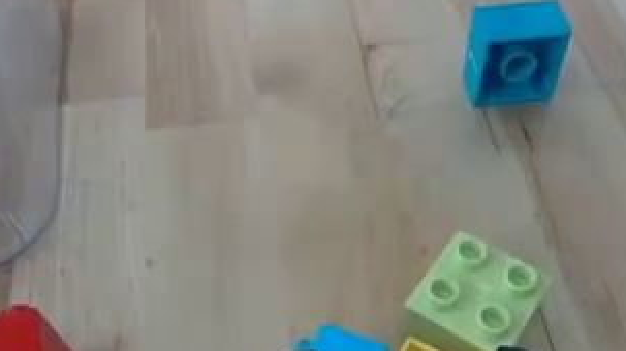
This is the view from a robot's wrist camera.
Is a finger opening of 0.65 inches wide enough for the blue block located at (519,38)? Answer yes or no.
No.
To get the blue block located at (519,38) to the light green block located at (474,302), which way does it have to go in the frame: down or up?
down
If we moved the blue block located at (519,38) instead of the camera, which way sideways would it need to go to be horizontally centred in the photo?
left
